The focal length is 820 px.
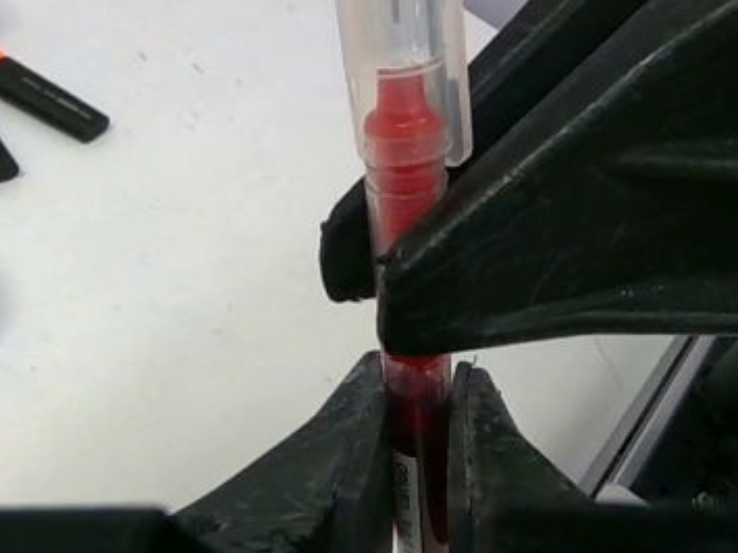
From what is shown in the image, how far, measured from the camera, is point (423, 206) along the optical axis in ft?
0.323

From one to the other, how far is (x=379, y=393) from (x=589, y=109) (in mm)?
52

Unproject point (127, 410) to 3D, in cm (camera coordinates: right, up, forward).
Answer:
(-11.2, -6.3, 39.6)

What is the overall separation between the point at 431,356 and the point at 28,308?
362 millimetres

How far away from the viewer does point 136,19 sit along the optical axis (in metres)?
0.606

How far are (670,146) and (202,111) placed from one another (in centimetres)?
48.8

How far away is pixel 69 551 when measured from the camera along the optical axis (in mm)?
35

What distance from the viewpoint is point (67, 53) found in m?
0.562

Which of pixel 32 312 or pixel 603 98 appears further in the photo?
pixel 32 312

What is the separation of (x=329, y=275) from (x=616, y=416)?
38.8 centimetres

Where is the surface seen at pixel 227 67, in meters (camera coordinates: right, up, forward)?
(-0.098, 0.147, 0.593)

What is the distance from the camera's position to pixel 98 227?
1.534ft

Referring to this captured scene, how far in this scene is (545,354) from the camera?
1.574 feet

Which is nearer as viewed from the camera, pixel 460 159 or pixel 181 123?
pixel 460 159

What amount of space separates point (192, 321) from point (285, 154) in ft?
0.500

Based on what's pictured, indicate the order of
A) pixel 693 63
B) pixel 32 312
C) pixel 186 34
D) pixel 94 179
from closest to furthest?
1. pixel 693 63
2. pixel 32 312
3. pixel 94 179
4. pixel 186 34

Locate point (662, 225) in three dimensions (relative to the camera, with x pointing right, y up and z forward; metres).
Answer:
(0.038, 0.007, 0.103)

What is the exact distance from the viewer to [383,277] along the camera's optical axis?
98 millimetres

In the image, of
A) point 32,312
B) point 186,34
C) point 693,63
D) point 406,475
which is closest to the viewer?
point 693,63

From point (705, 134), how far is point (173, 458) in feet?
1.084

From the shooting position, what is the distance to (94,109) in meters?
0.513

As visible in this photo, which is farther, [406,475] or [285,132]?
[285,132]

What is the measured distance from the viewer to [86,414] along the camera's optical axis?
0.390m
